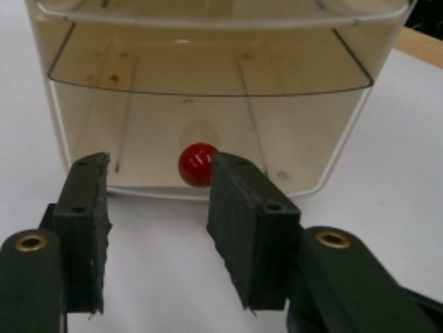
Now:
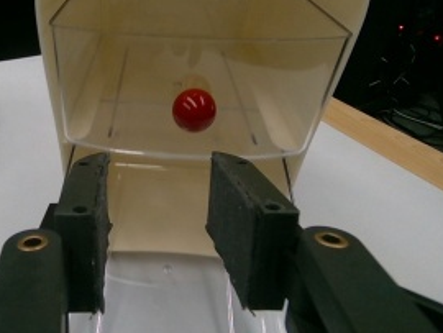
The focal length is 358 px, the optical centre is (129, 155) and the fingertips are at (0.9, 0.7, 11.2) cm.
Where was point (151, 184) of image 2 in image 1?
[167, 109]
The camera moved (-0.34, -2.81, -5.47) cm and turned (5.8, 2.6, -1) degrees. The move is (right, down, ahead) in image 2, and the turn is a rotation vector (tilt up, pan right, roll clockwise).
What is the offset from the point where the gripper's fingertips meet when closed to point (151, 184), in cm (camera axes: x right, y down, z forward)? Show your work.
In image 1: (167, 109)
Lens distortion: small
With the camera's turn undone = (167, 109) rotated by (-5.8, -2.6, 1) degrees = (151, 146)
Parallax in y = 146 - 184 = -38 px
Pixels from centre = 146 - 155 = -9 px
Depth = (focal length × move down - pixels from centre × move ahead) / parallax = (358 × (-2.81) - (-9) × (-5.47)) / (-38) = (-1005.98 - 49.23) / (-38) = -1055.21 / (-38) = 27.8 cm
Right of the camera = (x - centre x) × depth / focal length = (151 - 129) × 27.8 / 358 = 1.7 cm
Down from the camera = (y - centre y) × depth / focal length = (184 - 155) × 27.8 / 358 = 2.3 cm
From the fingertips = (right, down, depth) - fingertips = (1.7, 2.3, 27.8) - (0.9, 0.7, 11.2) = (0.8, 1.6, 16.6) cm
Would closing now pinch that exact spot? no
